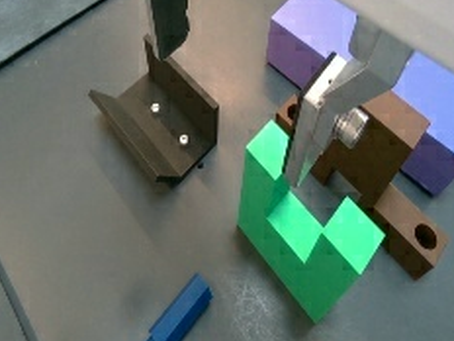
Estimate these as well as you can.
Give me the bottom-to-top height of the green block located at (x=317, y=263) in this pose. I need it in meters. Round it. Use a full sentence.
As it sits, the green block located at (x=317, y=263) is 0.10 m tall.

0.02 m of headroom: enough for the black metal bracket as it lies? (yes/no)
No

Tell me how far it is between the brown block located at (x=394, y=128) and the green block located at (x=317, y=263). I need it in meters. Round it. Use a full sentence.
Taking depth into account, the brown block located at (x=394, y=128) and the green block located at (x=317, y=263) are 0.10 m apart.

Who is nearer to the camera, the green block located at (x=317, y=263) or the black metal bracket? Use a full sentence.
From the camera's viewpoint, the closer of the green block located at (x=317, y=263) and the black metal bracket is the green block.

